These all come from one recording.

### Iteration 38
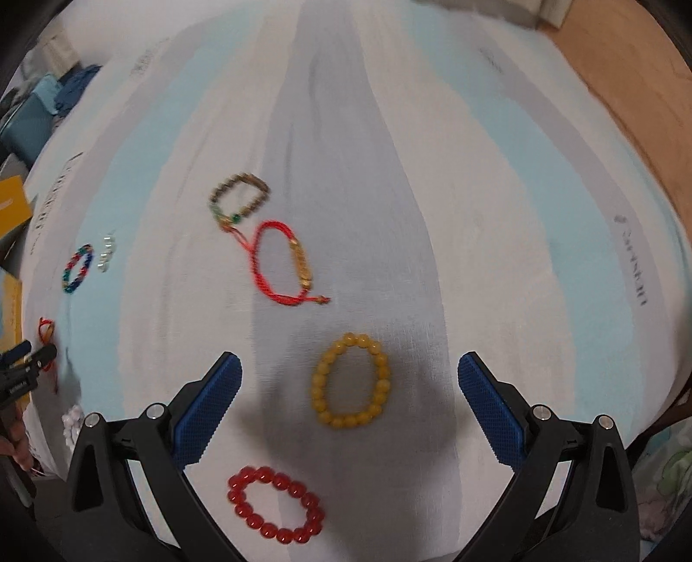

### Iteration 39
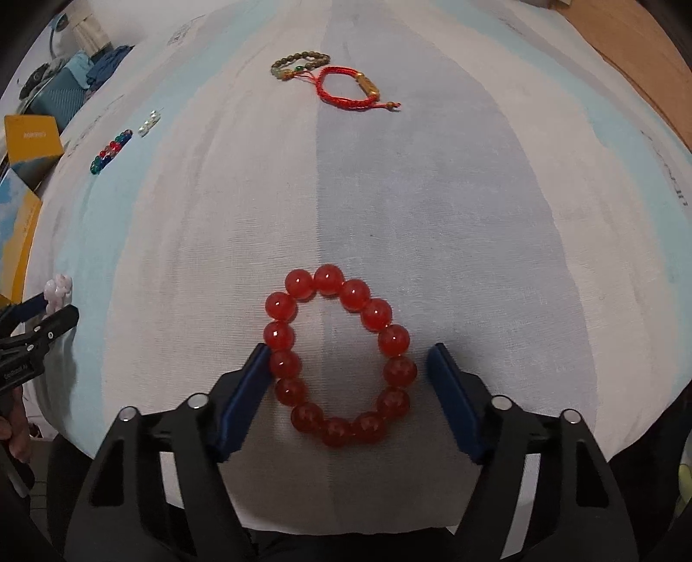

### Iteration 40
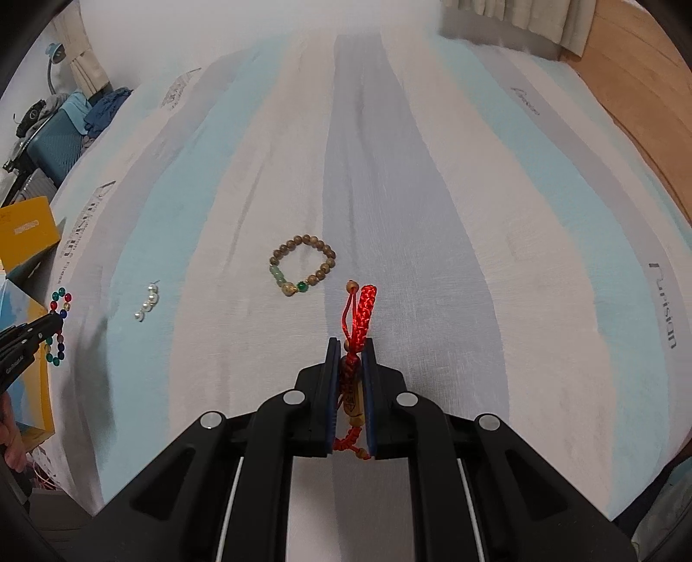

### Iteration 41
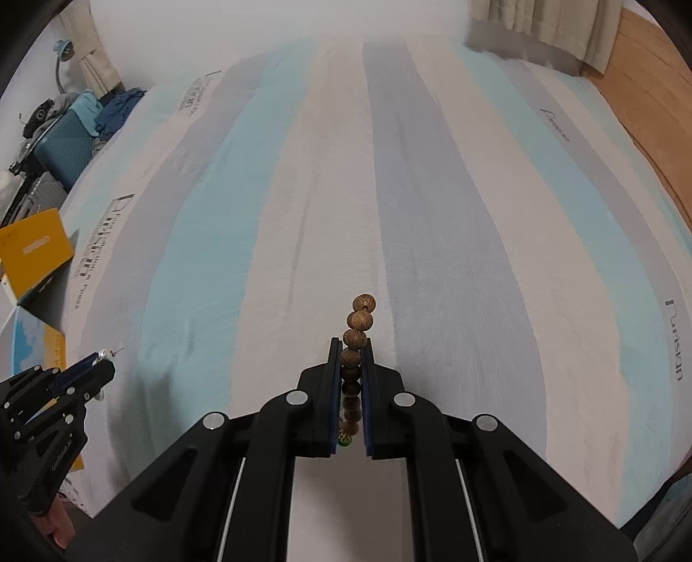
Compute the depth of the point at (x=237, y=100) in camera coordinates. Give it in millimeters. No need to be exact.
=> 514
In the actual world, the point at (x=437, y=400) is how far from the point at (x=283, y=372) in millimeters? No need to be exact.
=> 136
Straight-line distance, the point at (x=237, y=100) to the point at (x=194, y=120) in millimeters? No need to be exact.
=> 123
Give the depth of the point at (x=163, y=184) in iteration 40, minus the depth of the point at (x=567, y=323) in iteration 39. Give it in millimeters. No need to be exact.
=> 224
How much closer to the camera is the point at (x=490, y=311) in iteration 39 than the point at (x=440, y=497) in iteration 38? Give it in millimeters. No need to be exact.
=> 37
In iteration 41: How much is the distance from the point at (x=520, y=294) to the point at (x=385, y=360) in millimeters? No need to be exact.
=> 162
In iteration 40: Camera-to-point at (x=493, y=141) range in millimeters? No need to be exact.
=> 345
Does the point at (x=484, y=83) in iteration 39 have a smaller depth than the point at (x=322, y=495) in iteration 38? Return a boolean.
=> false
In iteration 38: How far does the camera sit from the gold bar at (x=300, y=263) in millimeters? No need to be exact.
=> 209
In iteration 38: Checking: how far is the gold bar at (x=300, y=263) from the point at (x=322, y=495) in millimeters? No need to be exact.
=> 183
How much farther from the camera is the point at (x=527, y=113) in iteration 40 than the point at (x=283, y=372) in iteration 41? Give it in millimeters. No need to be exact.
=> 197
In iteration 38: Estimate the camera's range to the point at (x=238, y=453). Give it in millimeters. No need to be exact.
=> 157
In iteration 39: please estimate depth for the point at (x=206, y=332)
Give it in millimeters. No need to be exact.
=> 114
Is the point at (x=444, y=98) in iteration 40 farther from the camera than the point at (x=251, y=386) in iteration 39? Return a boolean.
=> true
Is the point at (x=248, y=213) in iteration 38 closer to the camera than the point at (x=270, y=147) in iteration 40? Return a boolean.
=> true
